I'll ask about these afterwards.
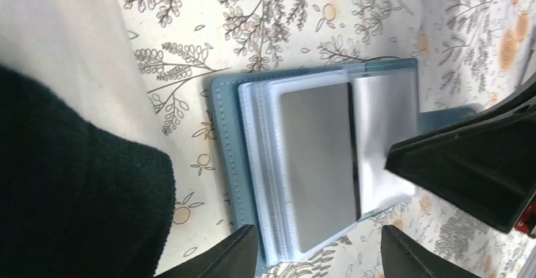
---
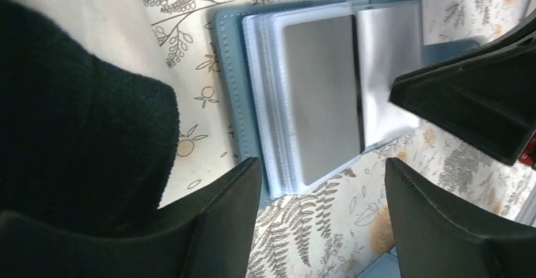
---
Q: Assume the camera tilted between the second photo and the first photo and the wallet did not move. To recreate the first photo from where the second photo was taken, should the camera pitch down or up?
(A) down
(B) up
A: B
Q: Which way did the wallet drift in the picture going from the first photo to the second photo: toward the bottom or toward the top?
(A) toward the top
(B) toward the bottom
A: A
